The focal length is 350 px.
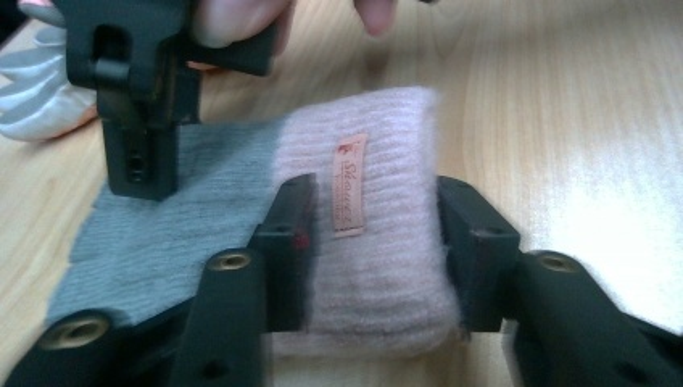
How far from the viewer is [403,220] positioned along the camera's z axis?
0.090 meters

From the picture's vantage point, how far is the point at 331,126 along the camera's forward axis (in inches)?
4.72

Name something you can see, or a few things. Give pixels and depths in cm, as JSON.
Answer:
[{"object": "pink cuff", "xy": [387, 242], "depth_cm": 8.9}]

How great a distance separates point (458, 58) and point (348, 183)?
98 millimetres

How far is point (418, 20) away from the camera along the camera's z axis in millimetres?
183

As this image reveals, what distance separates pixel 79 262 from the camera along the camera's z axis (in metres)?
0.138

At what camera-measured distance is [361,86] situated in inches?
6.63

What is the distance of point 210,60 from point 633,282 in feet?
0.516

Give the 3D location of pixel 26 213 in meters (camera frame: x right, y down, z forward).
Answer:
(-0.180, 0.012, 0.199)

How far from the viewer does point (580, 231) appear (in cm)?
10.4

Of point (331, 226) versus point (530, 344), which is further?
point (331, 226)

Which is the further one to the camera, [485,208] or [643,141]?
[643,141]

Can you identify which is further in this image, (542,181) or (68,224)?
(68,224)

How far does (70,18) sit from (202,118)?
0.108m

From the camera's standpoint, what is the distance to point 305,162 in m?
0.115

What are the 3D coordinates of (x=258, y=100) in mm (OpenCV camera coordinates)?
(-44, -49, 187)

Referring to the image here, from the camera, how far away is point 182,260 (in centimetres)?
11.7

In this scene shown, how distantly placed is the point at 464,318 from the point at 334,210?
0.042 meters
